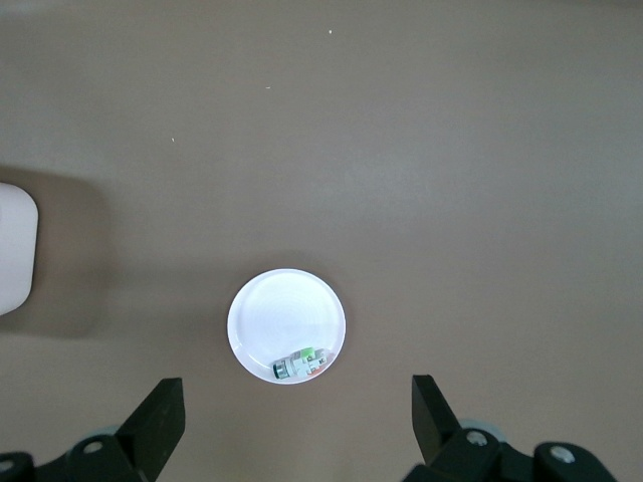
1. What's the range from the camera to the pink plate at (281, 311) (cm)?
62.1 cm
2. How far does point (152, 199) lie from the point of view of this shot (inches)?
23.8 in
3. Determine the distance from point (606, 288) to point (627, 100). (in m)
0.306 m
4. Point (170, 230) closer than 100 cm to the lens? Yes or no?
yes
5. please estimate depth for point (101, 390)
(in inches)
24.6 in
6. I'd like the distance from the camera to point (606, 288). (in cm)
64.1 cm
